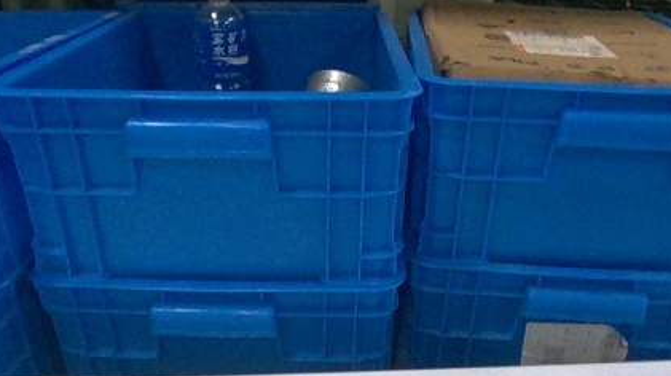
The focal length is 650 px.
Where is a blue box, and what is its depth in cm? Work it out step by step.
Location: (156, 179)
Opposite edges: (9, 142), (405, 146)
Size in pixels = √((405 − 9)² + (146 − 142)²) = 396 px
Real size ≈ 28.7 cm
Distance = focal length × real size ÷ size in pixels = 650 × 28.7 ÷ 396 = 47.1 cm
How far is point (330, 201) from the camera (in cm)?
49.6
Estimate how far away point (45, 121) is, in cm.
45.7
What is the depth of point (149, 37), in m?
0.797
